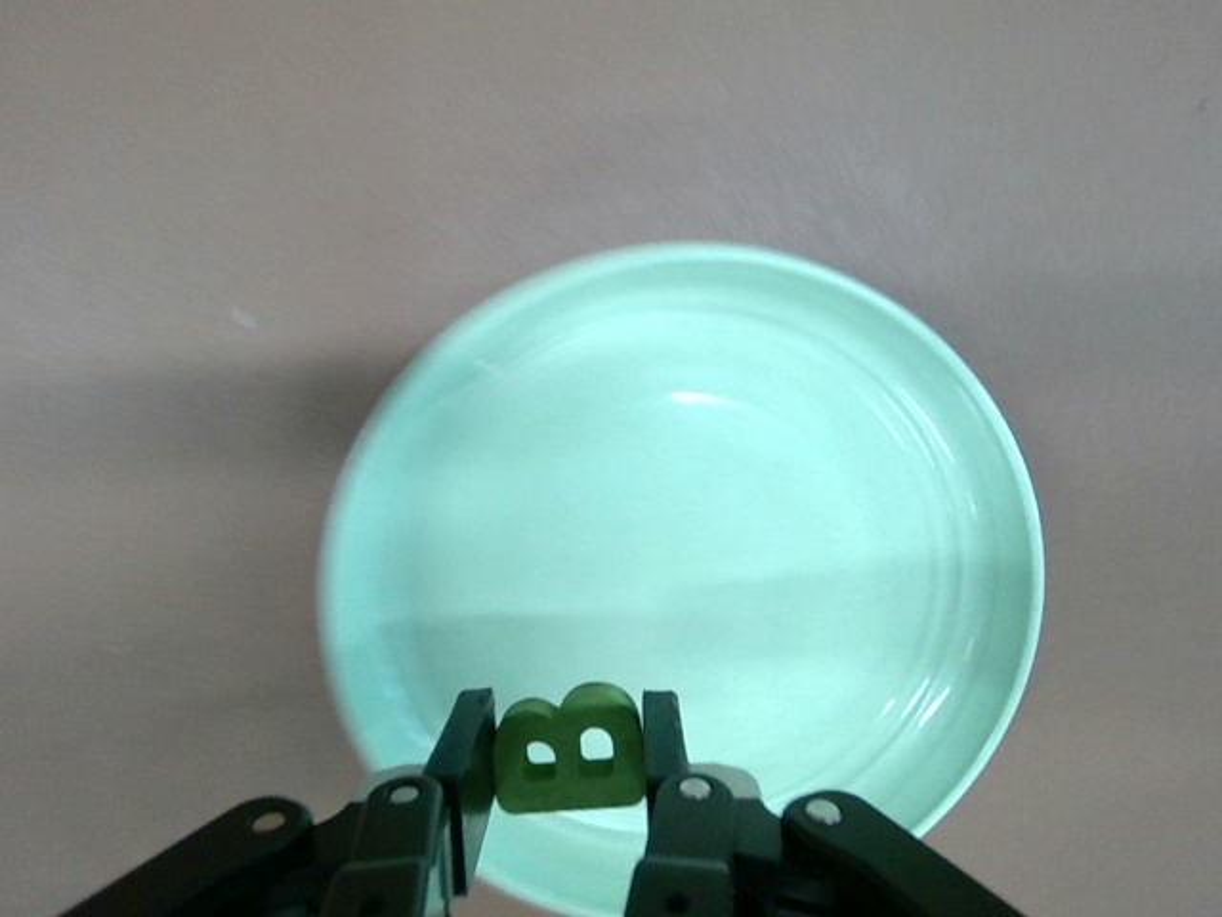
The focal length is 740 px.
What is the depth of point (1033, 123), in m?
0.205
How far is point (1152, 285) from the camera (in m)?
0.214
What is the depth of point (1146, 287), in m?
0.214
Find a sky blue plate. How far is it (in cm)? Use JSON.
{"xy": [701, 472], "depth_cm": 21.5}
